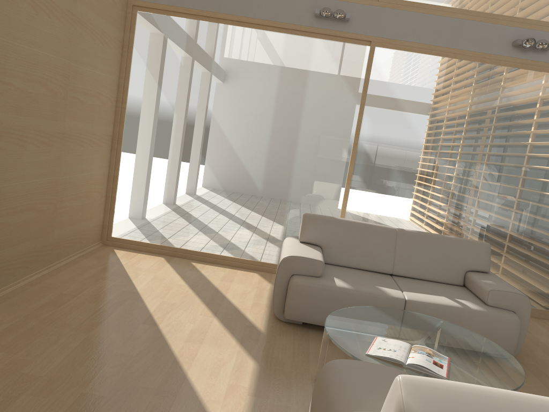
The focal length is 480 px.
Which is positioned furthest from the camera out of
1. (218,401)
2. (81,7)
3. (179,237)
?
(179,237)

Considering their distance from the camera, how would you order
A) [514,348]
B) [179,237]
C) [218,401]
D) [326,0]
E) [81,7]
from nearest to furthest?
[218,401]
[514,348]
[81,7]
[326,0]
[179,237]

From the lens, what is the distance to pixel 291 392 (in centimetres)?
285

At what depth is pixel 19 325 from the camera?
3152 mm

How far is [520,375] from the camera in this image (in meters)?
2.71

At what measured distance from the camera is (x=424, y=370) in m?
2.57

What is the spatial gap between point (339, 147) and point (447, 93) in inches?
49.5

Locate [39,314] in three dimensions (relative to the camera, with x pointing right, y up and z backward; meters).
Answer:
(-1.67, -0.77, -3.37)

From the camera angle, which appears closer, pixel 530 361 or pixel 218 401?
pixel 218 401

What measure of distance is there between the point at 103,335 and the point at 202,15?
11.4 ft

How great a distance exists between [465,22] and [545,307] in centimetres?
321

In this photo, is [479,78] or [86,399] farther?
[479,78]

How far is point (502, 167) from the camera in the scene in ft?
16.7

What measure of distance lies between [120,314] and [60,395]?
114 cm

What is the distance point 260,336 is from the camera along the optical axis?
3.59 m

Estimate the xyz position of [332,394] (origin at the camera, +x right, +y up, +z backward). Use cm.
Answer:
(22, -72, -182)

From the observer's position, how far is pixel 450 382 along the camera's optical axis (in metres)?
1.39

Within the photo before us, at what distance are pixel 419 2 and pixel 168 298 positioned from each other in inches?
152

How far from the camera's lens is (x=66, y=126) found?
4.19 metres

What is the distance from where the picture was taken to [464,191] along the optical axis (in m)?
5.14

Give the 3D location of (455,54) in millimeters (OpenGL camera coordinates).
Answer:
(1896, 1577, -4968)

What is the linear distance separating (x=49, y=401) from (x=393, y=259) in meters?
3.00

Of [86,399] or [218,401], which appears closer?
[86,399]
